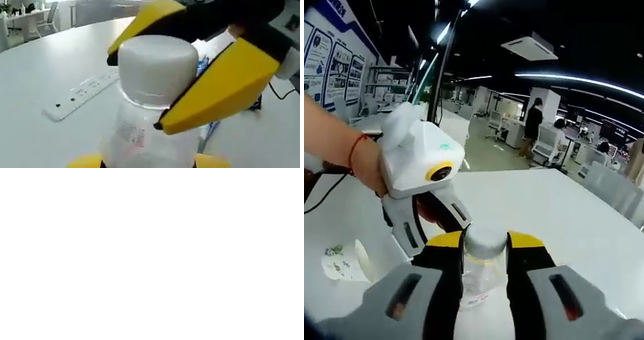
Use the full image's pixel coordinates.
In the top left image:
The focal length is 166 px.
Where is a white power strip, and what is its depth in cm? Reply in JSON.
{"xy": [81, 96], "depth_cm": 32.6}
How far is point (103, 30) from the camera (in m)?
0.88
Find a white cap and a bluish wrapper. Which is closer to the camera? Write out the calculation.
White cap: at (158, 61), depth ≈ 6.0 cm
Bluish wrapper: at (207, 129), depth ≈ 25.5 cm
Comparison: 6.0 < 25.5
Closer: white cap
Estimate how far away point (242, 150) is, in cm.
22.7
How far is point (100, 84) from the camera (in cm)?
37.2
